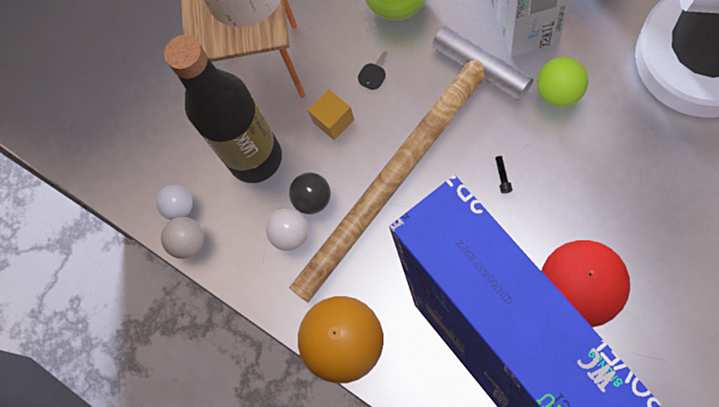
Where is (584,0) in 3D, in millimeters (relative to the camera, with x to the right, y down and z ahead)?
(243, -219, 861)

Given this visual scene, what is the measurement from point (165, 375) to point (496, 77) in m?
0.928

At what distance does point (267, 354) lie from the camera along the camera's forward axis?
1.456m

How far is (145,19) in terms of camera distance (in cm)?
92.4

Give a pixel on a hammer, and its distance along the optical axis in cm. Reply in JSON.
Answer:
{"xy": [413, 149], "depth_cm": 80.6}

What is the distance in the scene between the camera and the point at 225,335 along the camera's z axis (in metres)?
1.477

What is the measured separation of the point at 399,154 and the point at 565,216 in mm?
176

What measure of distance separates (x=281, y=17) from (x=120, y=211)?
27.6 centimetres

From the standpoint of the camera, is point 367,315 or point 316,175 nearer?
point 367,315

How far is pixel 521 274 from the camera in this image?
19.58 inches

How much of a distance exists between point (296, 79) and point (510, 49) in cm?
22.7

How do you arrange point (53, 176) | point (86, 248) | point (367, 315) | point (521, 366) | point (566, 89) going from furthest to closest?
1. point (86, 248)
2. point (53, 176)
3. point (566, 89)
4. point (367, 315)
5. point (521, 366)

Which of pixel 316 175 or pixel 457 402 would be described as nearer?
pixel 457 402

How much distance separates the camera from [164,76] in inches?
35.33

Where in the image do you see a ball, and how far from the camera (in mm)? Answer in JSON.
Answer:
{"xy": [287, 230], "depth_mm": 779}

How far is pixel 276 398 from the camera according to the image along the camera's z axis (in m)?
1.429

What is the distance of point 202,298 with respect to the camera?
150.4 cm

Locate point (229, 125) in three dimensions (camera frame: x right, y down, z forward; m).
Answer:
(-0.116, -0.070, 0.710)

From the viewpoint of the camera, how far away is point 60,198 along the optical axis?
5.269ft
